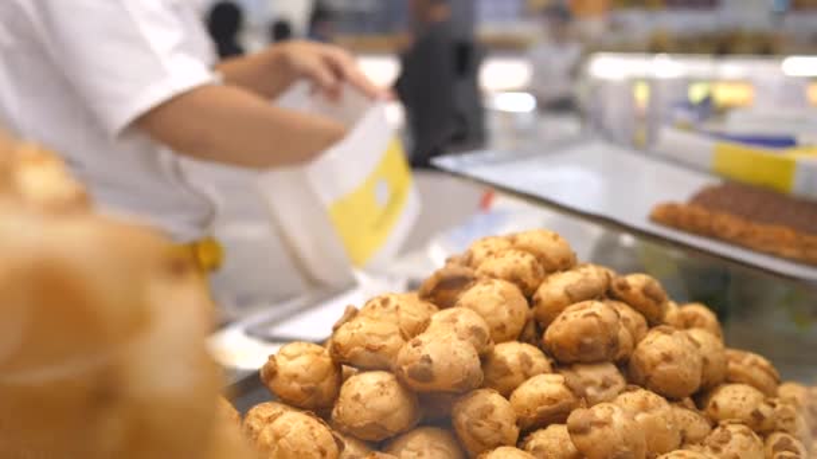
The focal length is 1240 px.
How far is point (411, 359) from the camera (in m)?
0.842
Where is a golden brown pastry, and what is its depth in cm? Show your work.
Location: (375, 407)
Endpoints: (335, 407), (418, 407)
Span in pixels = 418 - 335 = 83 px
Actual span ~ 5.7 cm
Distance = focal length * actual span / span in pixels = 1240 * 5.7 / 83 = 85.2 cm
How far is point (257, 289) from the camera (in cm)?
155.8
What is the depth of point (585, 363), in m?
0.888
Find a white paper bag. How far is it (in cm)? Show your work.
Location: (344, 192)
Endpoints: (333, 283), (352, 90)
Span in pixels = sqrt((352 - 333)**2 + (283 - 90)**2) = 194 px
Actual span ~ 22.4 cm
Distance = focal length * actual span / span in pixels = 1240 * 22.4 / 194 = 143.2 cm
